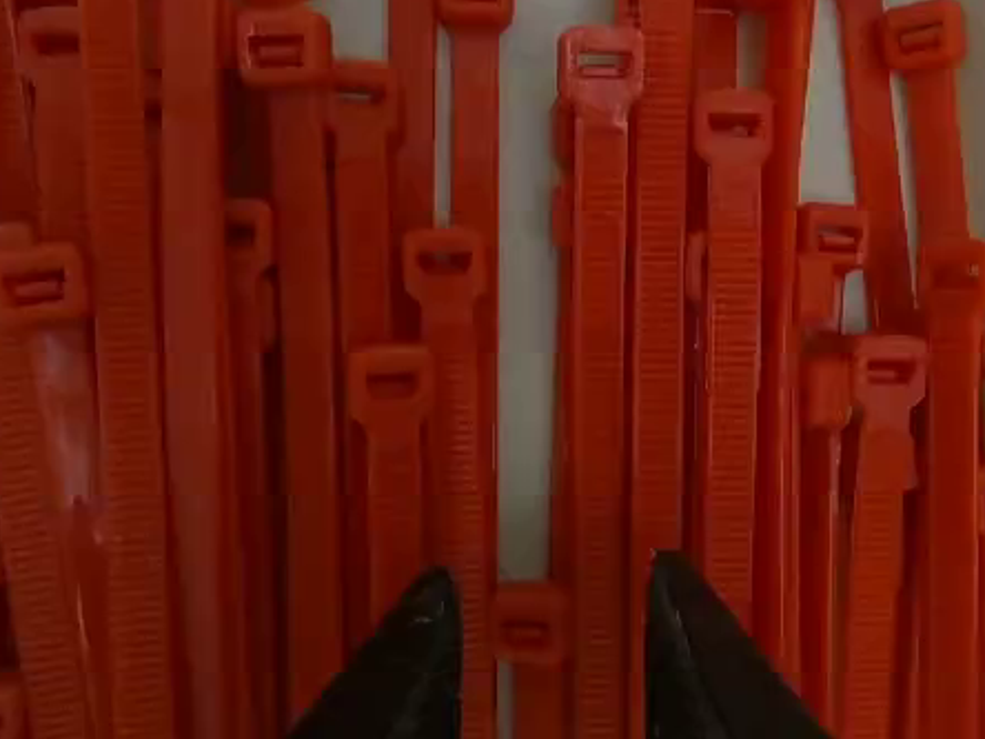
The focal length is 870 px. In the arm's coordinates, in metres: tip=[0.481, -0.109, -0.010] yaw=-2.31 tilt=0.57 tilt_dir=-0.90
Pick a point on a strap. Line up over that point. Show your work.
Strap: pixel (442, 260)
Going straight down, the gripper lands at: (553, 592)
Error right in the image ≈ -0.012 m
Error up in the image ≈ 0.039 m
Image right, in the arm's axes = (cos(yaw), sin(yaw)) = (cos(-2.31), sin(-2.31)) = (-0.674, -0.739)
Image up, in the arm's axes = (-sin(yaw), cos(yaw)) = (0.739, -0.674)
Move = error right × image right + error up × image up = -0.012 × (-0.674, -0.739) + 0.039 × (0.739, -0.674) = (0.037, -0.017) m
Target = tip + move = (0.481, -0.109) + (0.037, -0.017) = (0.518, -0.126) m
Length of the move = √(0.037² + (-0.017)²) = 0.041 m
Lined up before moving (within 0.02 m)? 0.041 ≥ 0.02, so no
